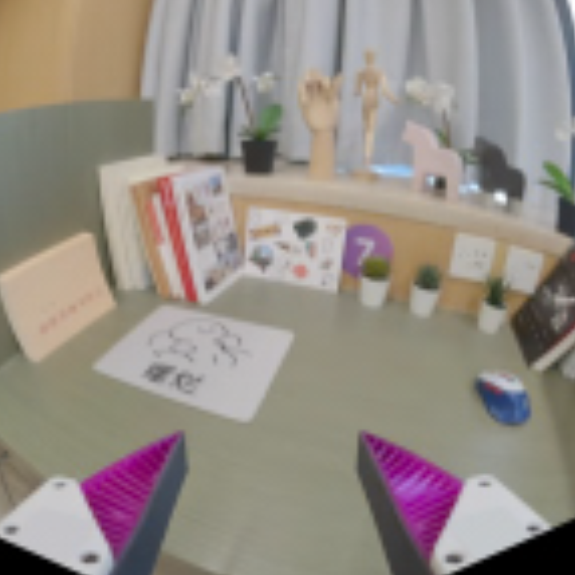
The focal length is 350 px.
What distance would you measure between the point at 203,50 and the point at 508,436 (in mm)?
1175

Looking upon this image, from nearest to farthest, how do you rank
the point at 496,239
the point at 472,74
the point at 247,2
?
1. the point at 496,239
2. the point at 472,74
3. the point at 247,2

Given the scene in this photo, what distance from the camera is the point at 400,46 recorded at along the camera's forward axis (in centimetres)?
80.2

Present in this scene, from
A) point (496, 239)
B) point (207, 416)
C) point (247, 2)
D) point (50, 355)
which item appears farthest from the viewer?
point (247, 2)

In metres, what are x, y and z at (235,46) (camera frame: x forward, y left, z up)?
(0.874, 0.145, 0.735)

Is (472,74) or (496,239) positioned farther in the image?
(472,74)

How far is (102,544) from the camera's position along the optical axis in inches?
2.42

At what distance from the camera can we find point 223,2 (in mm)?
749

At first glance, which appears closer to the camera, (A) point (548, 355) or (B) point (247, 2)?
(A) point (548, 355)

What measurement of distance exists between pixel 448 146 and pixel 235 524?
2.899 feet

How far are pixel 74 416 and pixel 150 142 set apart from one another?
60.2 centimetres

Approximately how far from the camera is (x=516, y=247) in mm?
586

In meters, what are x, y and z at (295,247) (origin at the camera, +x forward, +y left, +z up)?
(0.728, -0.017, 0.084)

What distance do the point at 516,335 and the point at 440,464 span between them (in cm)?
38.6

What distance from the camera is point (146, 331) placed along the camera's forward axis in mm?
562

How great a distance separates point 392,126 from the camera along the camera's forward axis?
3.032 ft

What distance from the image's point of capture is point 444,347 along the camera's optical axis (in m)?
0.562

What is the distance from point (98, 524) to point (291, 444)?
1.093 feet

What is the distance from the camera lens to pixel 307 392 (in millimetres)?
460

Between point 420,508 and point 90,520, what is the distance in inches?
3.94

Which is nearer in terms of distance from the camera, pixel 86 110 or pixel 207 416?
pixel 207 416

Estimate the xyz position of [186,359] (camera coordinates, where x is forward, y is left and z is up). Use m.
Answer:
(0.504, 0.150, -0.108)

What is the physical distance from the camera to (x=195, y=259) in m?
0.615
